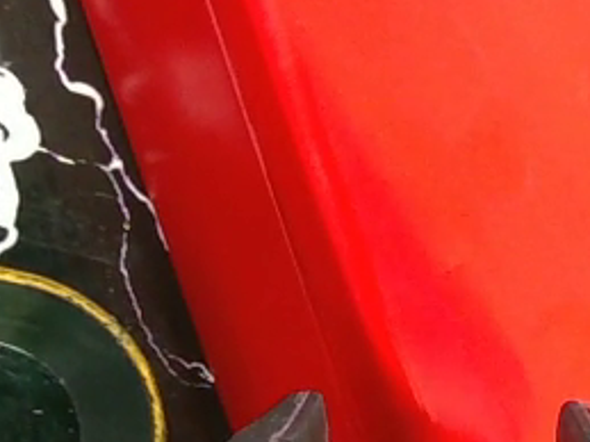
Is pixel (x=538, y=299) nearer the camera than pixel (x=21, y=381), or is it the reverse? Answer: Pixel (x=538, y=299)
From where this photo was taken, how far away is pixel (x=110, y=386)? Measure in centimeters. Roughly is fine. Answer: 18 centimeters
farther from camera: pixel (x=383, y=317) or pixel (x=582, y=7)? Answer: Pixel (x=582, y=7)
